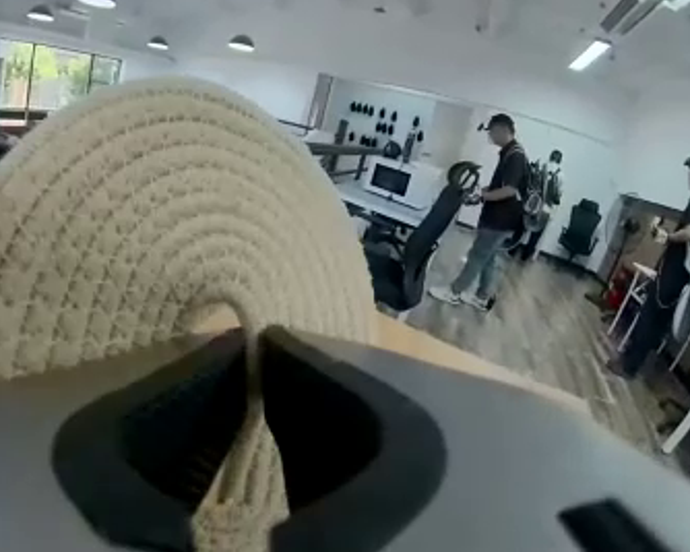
<question>Which sits further from the lens, the surface at (467, 5) or the surface at (379, 36)?
[a] the surface at (379, 36)
[b] the surface at (467, 5)</question>
<answer>a</answer>
<question>From the camera, how far is the surface at (432, 350)?
[a] 0.76 metres
[b] 1.45 metres</question>
<answer>a</answer>
<question>From where this photo was taken, how far away is the surface at (486, 304)?
[a] 6.14 metres
[b] 3.02 metres</question>
<answer>b</answer>
